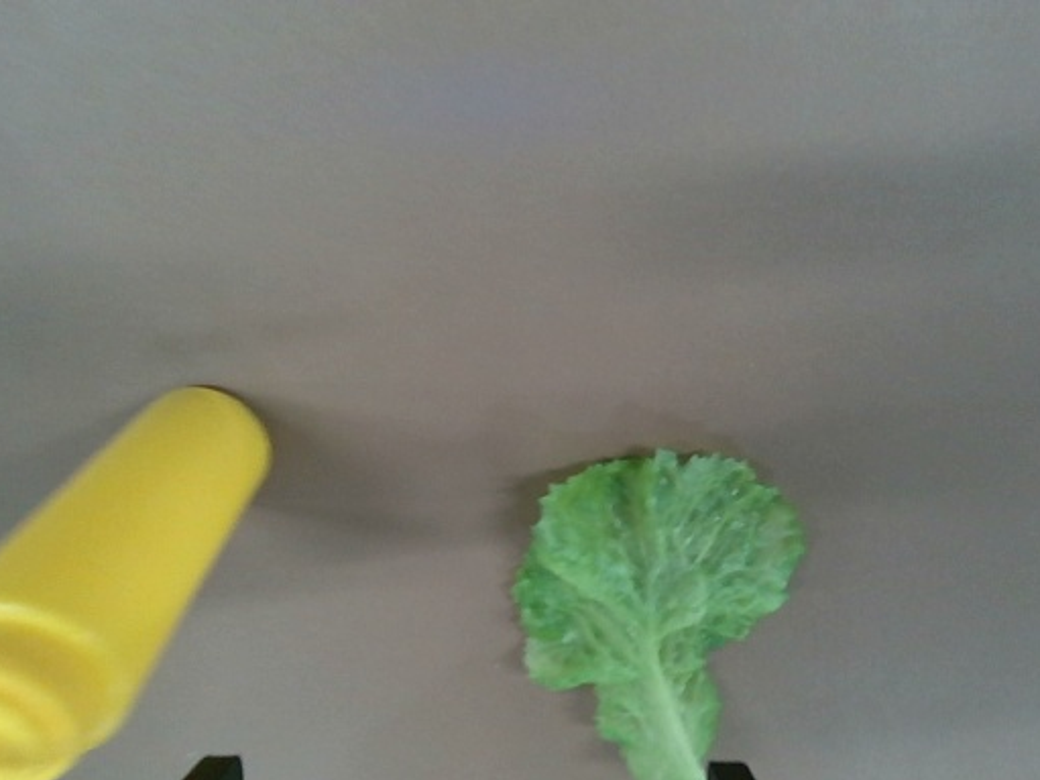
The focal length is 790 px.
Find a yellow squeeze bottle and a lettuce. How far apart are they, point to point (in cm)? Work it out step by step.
Yellow squeeze bottle: at (29, 662), depth: about 16.4 cm
Lettuce: at (662, 550), depth: about 30.2 cm
Gap in the image plane: about 15.5 cm
Depth gap = 30.2 - 16.4 = 13.8 cm
Straight-line distance = sqrt(gap in the image plane^2 + depth gap^2) = sqrt(15.5^2 + 13.8^2) = 20.8 cm
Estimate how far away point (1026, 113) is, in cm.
25.2
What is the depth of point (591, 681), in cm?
32.7
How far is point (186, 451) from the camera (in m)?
0.245
